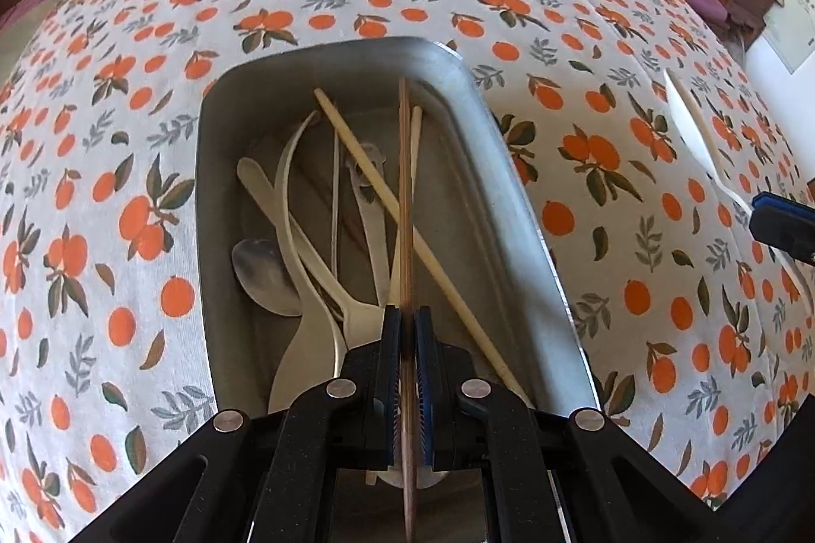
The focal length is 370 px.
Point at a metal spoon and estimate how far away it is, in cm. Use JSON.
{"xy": [261, 274], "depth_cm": 14.6}
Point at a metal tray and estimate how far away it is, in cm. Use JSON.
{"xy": [476, 220], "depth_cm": 18.2}
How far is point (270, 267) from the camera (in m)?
0.148
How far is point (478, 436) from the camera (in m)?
0.069
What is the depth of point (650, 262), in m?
0.186
